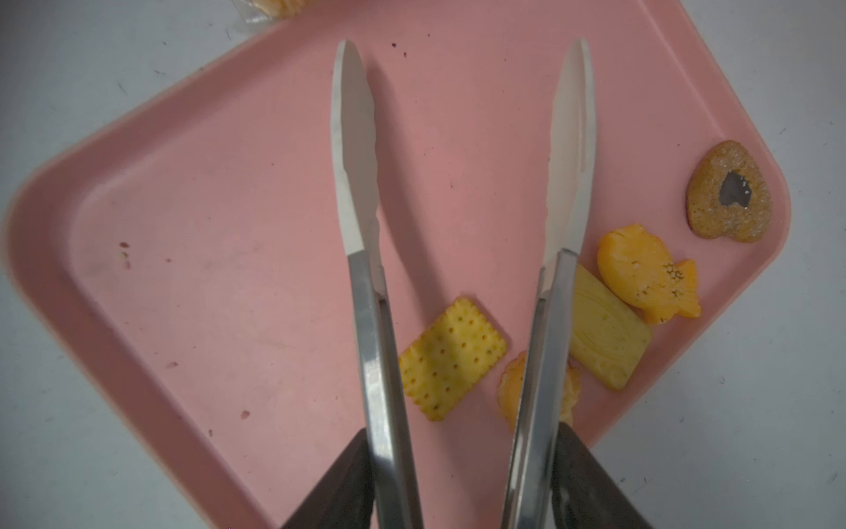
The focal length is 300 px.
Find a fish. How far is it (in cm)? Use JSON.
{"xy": [646, 270], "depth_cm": 17.9}
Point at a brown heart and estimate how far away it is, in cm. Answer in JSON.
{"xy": [728, 191], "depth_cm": 20.8}
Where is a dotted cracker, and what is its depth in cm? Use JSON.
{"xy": [450, 357], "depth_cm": 16.7}
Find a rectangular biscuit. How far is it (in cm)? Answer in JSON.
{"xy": [604, 334], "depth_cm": 17.6}
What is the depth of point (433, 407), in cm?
16.6
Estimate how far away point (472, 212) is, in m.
0.186
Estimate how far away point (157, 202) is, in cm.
15.6
